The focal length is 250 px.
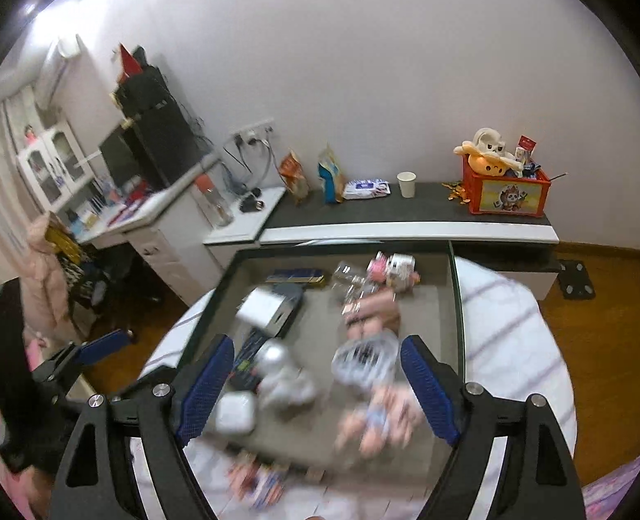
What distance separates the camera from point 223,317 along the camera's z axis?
30.6cm

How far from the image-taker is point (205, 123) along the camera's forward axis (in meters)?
1.044

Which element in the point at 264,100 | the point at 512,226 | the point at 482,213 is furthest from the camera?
the point at 264,100

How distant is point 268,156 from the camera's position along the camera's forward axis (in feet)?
3.647

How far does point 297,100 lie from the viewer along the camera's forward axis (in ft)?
2.933

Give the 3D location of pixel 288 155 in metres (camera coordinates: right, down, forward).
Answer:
(-0.136, -0.463, 1.047)

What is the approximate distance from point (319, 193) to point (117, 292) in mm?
1420

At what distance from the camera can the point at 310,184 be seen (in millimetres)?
1182

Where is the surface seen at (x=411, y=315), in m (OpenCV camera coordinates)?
(0.102, 0.060, 0.262)

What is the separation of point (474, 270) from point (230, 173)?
1.243 meters

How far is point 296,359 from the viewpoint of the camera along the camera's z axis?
263 millimetres

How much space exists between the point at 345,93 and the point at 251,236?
69.0 centimetres

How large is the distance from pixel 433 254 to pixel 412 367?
198mm

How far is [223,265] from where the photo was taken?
118.2cm

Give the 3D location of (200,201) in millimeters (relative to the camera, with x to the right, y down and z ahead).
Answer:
(-543, -274, 1046)

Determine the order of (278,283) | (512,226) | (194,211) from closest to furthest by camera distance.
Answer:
(278,283) → (512,226) → (194,211)

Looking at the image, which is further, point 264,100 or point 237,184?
point 237,184

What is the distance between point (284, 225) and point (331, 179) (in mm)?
269

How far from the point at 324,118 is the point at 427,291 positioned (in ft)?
2.968

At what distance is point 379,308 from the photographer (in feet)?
0.767

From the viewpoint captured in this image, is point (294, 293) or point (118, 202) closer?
point (294, 293)

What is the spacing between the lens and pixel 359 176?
1.088 metres

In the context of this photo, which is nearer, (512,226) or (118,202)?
(512,226)
